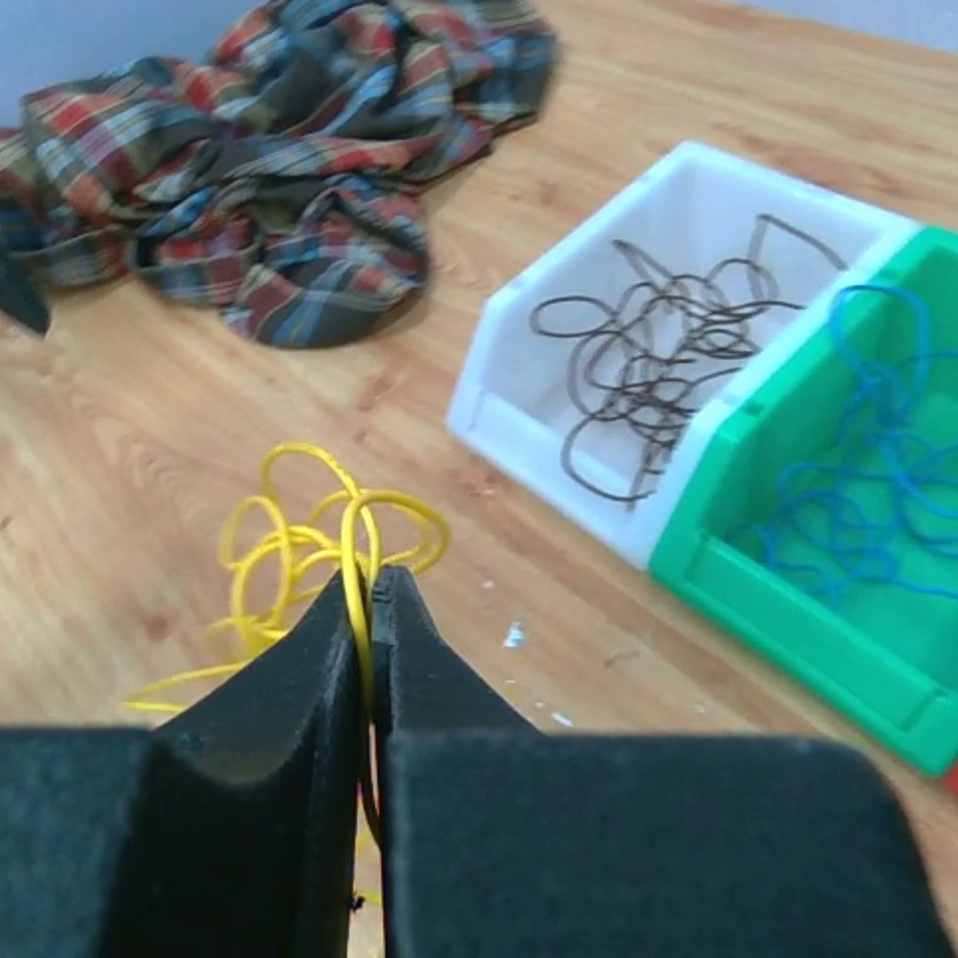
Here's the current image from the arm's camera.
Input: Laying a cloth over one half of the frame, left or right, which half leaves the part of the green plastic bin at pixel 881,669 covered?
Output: right
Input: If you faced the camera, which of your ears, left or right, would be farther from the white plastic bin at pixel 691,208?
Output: right
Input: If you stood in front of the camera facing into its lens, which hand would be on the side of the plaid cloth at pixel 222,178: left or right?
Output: right
